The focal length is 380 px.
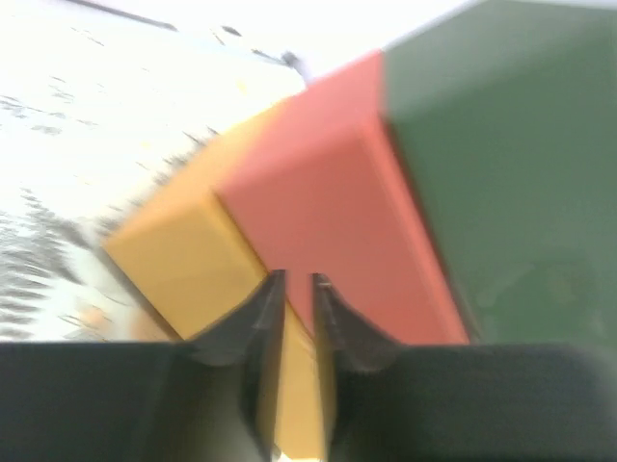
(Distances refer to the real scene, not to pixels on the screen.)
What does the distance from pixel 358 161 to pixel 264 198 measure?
4.3 centimetres

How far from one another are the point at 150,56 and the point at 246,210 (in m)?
0.191

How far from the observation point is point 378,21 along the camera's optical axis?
0.599 meters

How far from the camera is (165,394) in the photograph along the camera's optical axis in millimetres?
31

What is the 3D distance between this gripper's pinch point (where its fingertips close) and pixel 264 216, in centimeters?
3.4

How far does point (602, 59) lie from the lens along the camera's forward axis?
11.9cm

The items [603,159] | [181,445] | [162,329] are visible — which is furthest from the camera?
[162,329]

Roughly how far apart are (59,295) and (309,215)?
0.384 feet

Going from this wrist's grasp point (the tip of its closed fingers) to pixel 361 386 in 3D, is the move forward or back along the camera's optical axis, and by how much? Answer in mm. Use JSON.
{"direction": "back", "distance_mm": 104}

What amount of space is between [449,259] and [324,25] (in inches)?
22.00

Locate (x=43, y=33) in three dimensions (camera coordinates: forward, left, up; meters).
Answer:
(0.202, 0.139, 0.109)

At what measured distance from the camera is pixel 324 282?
0.129 m

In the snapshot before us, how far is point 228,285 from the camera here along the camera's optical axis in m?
0.185

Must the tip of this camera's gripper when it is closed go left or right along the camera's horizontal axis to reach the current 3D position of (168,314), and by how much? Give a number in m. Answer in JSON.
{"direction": "left", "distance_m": 0.070}

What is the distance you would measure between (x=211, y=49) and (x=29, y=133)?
249 millimetres

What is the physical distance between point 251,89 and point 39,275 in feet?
1.095

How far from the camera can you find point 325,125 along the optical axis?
0.165 m

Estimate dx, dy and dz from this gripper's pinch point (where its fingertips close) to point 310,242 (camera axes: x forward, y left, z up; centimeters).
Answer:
(1.6, -0.6, 1.5)

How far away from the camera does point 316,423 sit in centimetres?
22.8

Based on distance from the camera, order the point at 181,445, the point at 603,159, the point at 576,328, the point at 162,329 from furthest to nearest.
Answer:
the point at 162,329
the point at 576,328
the point at 603,159
the point at 181,445

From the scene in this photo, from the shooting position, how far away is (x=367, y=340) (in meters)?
0.081

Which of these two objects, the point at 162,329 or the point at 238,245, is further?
the point at 162,329

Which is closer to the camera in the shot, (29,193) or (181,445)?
(181,445)

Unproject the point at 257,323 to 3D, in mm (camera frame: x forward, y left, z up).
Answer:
(91, 10, -21)

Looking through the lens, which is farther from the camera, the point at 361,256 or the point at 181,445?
the point at 361,256

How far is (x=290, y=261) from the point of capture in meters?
0.173

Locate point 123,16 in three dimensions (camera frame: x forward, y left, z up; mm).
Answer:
(294, 139, 171)
